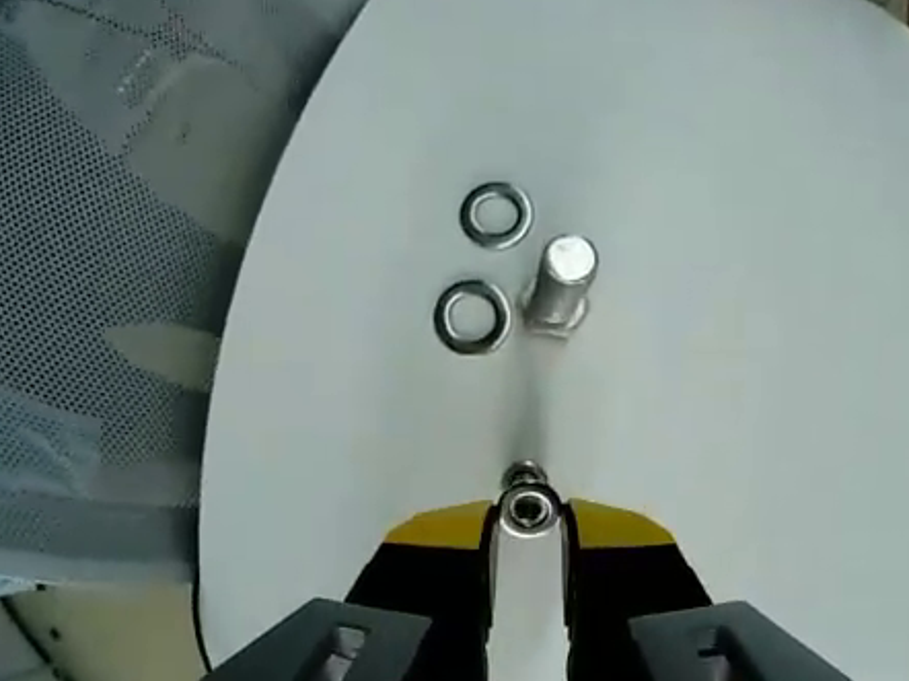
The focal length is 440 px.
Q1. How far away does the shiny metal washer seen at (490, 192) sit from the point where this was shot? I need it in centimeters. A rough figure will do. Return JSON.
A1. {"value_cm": 22}

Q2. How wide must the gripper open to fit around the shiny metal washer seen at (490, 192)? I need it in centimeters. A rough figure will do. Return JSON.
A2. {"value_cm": 4}

